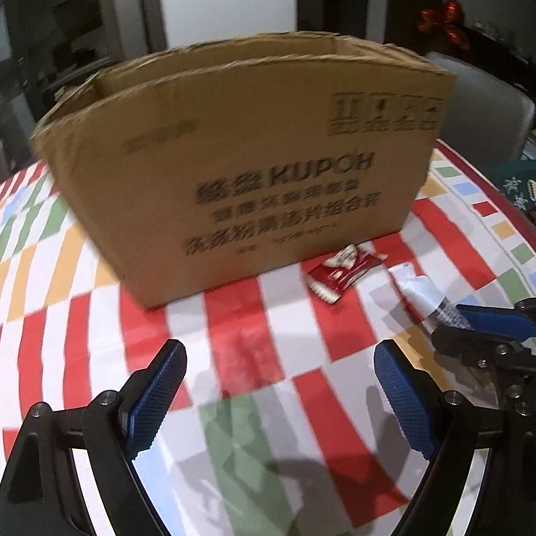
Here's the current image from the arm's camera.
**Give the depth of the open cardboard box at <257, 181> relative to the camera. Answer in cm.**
13 centimeters

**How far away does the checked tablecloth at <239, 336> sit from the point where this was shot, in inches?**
7 inches

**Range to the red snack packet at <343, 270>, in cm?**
19 centimeters

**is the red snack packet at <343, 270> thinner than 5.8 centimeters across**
yes

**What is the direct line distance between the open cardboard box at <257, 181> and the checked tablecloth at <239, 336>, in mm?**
101 millimeters

